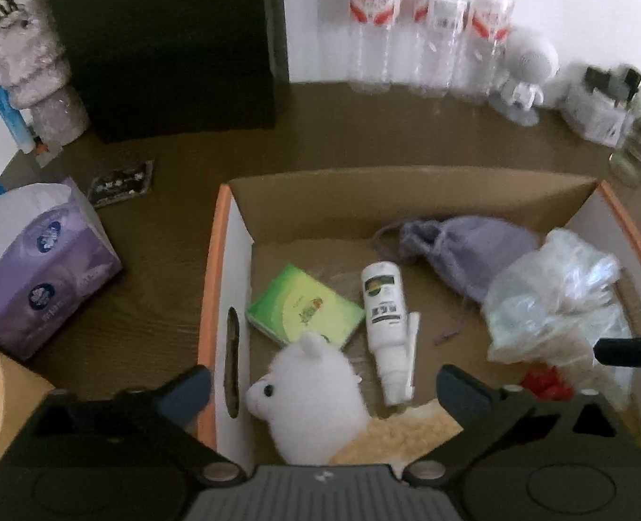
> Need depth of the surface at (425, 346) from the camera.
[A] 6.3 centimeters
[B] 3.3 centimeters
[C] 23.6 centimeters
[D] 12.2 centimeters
C
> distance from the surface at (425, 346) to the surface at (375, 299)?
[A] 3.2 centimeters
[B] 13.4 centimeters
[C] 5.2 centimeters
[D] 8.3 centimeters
C
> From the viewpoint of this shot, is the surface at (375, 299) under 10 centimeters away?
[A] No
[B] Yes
A
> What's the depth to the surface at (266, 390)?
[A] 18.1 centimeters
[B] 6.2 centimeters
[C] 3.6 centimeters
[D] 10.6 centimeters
A
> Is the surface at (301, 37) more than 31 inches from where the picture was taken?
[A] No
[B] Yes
A
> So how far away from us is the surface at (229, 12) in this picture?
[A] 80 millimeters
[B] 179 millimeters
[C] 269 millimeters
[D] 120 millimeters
C
